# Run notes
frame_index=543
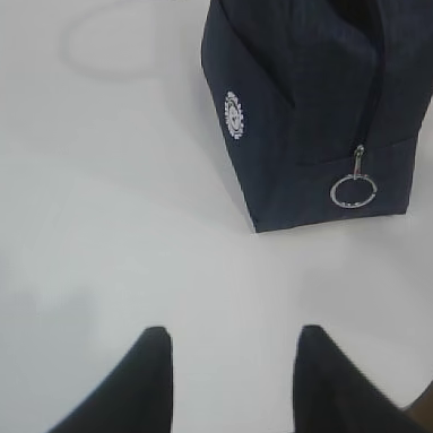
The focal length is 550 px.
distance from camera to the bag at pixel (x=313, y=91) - 0.320 m
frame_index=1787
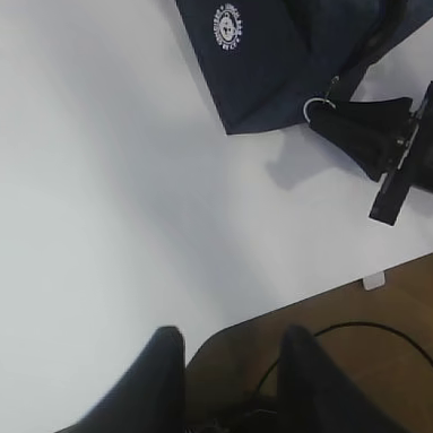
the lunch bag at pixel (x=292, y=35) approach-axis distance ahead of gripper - 0.318 m
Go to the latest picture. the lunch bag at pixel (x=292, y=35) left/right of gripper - right
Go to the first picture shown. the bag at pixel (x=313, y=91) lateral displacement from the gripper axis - right 0.048 m
